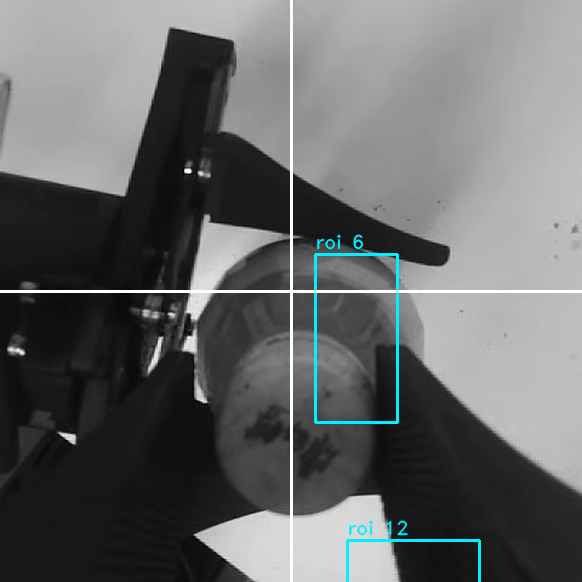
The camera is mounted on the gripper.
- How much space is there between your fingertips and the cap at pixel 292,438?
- 1.8 cm
